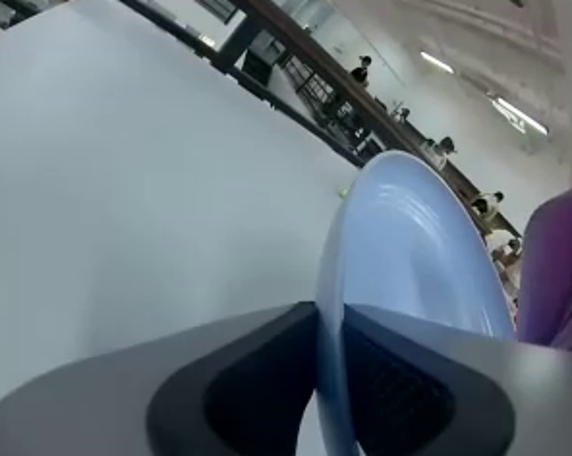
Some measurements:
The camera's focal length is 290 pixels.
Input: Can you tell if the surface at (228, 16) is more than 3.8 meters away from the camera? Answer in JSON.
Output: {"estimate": true}
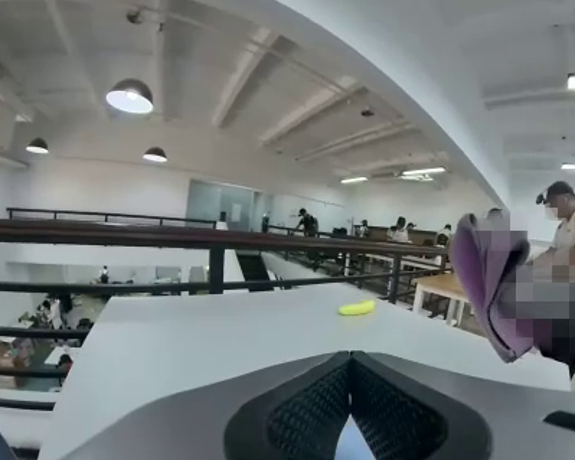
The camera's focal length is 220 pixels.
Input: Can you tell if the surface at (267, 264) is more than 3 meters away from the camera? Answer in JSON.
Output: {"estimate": true}
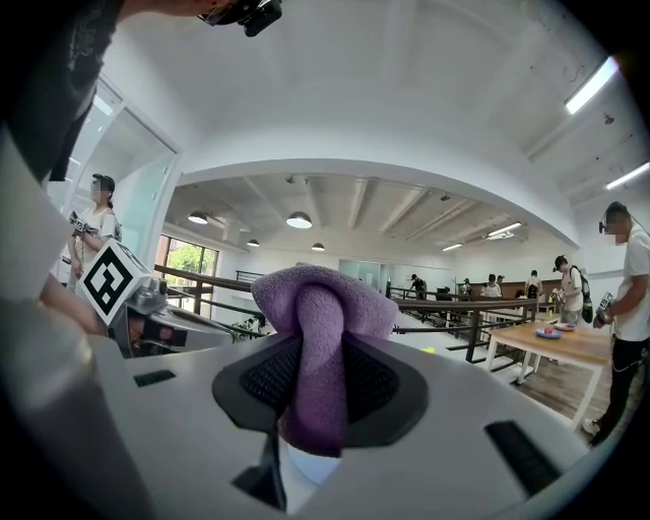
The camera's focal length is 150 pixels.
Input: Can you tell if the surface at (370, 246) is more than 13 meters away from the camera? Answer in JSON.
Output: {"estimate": false}
